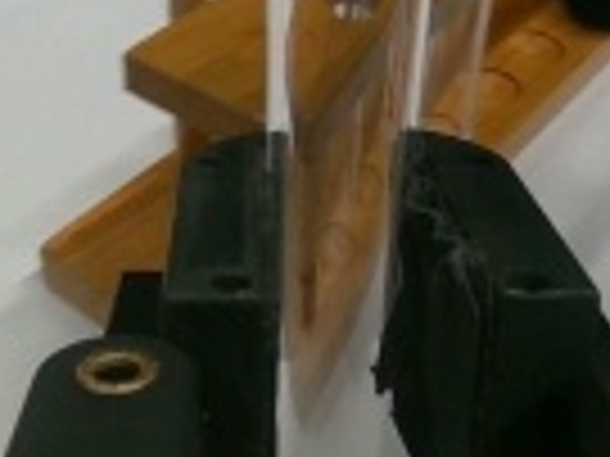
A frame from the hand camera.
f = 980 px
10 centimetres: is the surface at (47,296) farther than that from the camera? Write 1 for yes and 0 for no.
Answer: 1
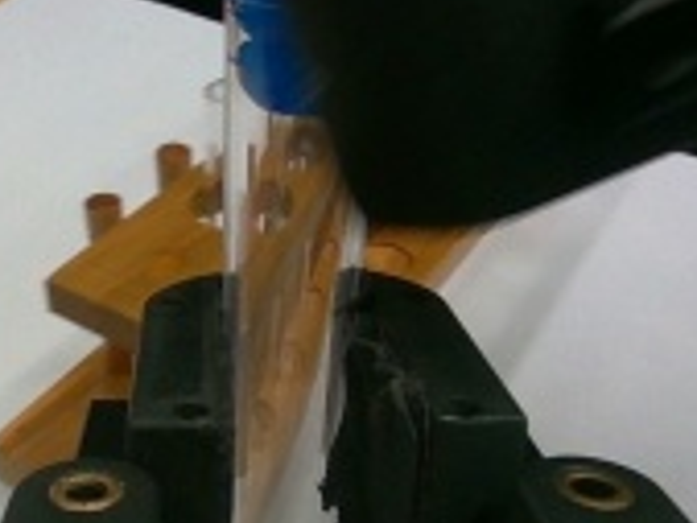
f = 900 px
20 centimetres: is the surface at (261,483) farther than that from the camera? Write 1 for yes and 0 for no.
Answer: 0
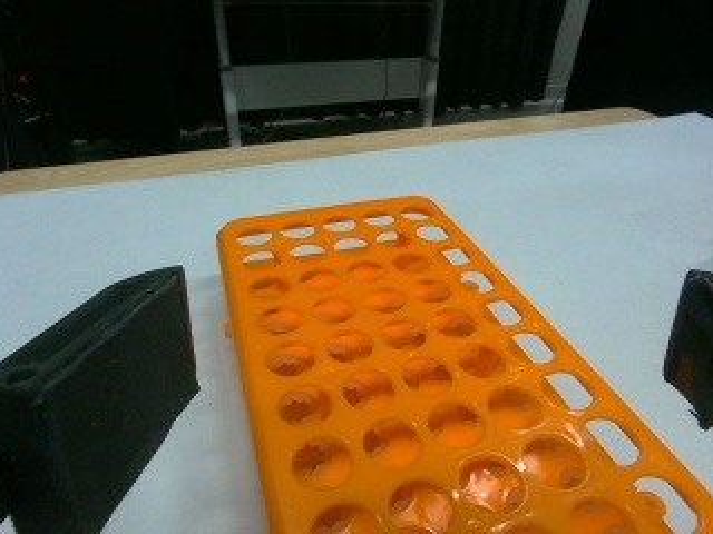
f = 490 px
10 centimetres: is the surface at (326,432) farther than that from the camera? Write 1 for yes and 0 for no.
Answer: 1
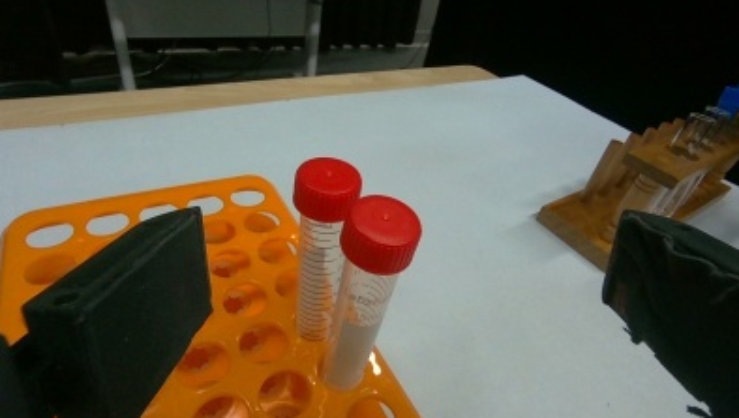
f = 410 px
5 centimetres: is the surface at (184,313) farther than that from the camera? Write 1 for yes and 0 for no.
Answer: 1
